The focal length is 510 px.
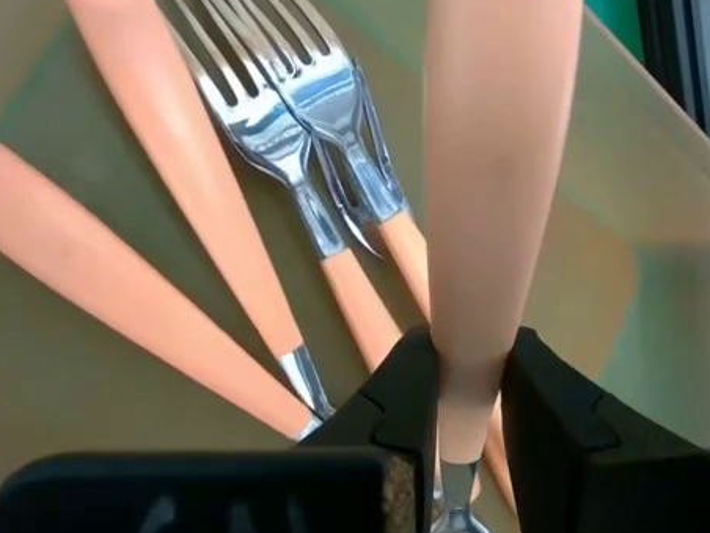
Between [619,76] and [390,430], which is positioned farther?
[619,76]

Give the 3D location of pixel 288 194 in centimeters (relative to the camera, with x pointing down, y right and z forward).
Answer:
(-2.2, -2.0, 16.3)

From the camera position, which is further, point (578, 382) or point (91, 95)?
point (91, 95)

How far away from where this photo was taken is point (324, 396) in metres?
0.166

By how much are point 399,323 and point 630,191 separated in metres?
0.112

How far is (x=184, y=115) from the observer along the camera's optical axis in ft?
0.466

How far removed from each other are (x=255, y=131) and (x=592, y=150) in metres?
0.123

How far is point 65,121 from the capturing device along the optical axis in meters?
0.146

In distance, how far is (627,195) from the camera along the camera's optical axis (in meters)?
0.200

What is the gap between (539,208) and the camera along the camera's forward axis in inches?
2.67

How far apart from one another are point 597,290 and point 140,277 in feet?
0.595

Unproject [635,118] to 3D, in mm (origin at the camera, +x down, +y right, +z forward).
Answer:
(-49, 94, 159)

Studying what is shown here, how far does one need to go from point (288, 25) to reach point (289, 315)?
86 millimetres

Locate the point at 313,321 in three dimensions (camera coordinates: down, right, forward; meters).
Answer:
(0.018, -0.013, 0.168)

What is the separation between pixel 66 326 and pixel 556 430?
13.4 cm

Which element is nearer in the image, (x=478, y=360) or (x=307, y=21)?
(x=478, y=360)

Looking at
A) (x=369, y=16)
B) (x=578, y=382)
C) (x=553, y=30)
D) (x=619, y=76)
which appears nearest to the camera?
(x=553, y=30)

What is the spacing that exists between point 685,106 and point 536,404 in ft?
0.711

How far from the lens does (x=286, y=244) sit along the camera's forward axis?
0.165 metres

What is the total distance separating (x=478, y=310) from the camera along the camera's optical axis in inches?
3.19

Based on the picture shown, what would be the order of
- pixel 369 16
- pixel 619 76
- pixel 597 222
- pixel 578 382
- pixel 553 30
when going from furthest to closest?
pixel 597 222 → pixel 369 16 → pixel 619 76 → pixel 578 382 → pixel 553 30

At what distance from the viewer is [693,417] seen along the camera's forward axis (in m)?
0.187

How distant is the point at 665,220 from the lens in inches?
8.04
